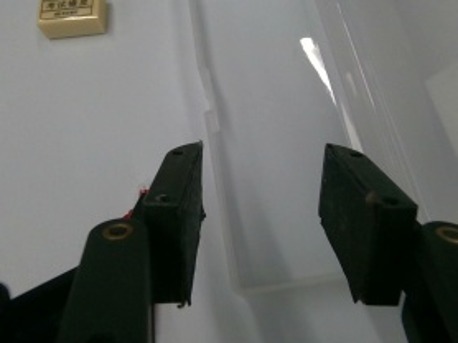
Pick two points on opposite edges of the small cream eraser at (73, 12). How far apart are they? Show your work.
True span: about 3.4 cm
Edges: (39, 16), (106, 9)
Apparent span = sqrt((106 - 39)^2 + (16 - 9)^2) = 67 px
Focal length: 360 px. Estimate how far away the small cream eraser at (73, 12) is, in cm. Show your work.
Distance = focal length * true span / apparent span = 360 * 3.4 / 67 = 18.3 cm
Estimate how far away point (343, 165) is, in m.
0.09
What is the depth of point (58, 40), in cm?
19.4
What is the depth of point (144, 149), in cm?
16.9
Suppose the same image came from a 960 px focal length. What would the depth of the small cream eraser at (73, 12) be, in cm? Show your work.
Distance = focal length * true span / apparent span = 960 * 3.4 / 67 = 48.7 cm
